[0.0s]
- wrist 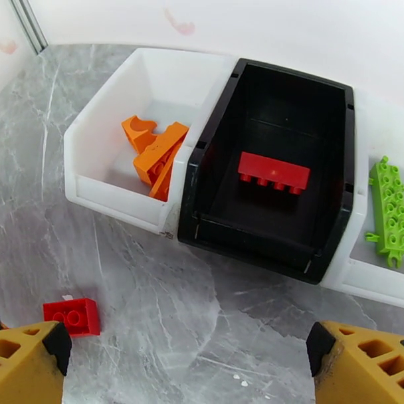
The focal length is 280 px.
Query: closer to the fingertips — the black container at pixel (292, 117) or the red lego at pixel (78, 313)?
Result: the red lego
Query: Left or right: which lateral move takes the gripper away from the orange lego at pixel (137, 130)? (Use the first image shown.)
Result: right
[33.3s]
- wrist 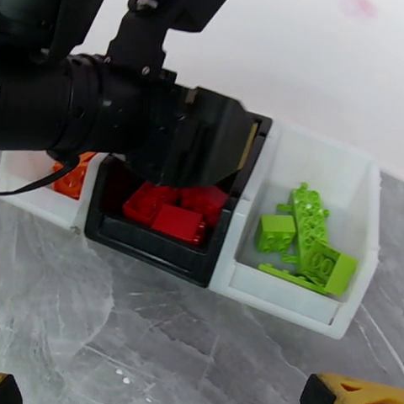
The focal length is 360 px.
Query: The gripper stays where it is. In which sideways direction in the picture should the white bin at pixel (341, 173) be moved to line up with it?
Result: left
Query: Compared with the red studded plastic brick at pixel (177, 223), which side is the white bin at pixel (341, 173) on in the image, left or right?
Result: right
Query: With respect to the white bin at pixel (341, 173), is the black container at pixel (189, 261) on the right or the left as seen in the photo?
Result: left
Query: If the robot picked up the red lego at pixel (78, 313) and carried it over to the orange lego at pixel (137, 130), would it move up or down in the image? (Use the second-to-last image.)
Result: up
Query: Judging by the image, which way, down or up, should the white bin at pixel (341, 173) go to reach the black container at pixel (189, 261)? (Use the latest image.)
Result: down
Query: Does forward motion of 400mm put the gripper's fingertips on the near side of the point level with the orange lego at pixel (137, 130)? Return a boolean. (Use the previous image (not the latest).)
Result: false
